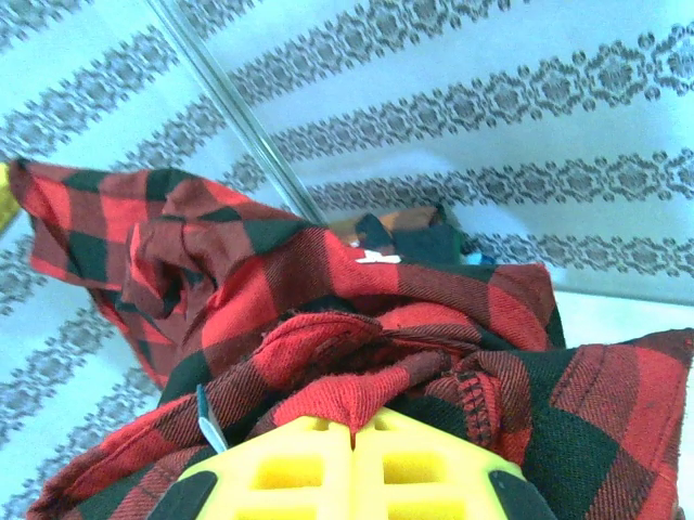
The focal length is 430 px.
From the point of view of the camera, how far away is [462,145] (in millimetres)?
620

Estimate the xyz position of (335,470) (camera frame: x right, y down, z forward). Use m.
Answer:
(-0.002, 0.031, 0.064)

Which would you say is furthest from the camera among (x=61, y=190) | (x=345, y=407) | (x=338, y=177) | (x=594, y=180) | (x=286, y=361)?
(x=338, y=177)

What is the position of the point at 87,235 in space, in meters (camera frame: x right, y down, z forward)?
(-0.216, -0.024, 0.351)

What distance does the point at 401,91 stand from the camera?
610 millimetres

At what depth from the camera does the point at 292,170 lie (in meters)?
0.913

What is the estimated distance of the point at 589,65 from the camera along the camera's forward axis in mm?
449

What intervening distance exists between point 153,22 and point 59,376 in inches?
24.05

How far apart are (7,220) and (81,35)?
0.448 m

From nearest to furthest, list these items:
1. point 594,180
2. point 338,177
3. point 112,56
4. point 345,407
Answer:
point 345,407 < point 594,180 < point 112,56 < point 338,177

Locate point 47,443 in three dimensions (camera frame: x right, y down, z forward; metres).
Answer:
(-0.477, 0.285, 0.670)

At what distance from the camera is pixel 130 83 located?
71.2 cm

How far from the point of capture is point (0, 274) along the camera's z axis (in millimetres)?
610

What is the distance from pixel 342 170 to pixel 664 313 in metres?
0.565

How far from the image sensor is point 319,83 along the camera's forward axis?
68.7 cm

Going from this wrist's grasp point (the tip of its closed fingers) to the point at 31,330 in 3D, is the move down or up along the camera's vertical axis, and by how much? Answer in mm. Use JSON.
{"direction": "down", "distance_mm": 66}

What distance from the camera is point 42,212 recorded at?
356 millimetres

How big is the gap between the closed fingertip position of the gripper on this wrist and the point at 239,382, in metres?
0.029

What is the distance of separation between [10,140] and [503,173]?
0.715m

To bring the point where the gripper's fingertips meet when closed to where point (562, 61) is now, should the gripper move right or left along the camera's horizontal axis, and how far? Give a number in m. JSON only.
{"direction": "right", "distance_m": 0.234}

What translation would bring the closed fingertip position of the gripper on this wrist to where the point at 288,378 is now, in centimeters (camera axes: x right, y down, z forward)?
(-1.5, -0.7, 1.2)

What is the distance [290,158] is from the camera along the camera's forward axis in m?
0.889

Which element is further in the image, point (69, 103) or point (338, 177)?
point (338, 177)

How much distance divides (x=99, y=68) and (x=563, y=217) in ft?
2.474

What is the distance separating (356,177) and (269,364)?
73.6 centimetres

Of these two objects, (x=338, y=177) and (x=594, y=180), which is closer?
(x=594, y=180)

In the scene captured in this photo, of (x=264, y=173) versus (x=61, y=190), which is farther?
(x=264, y=173)
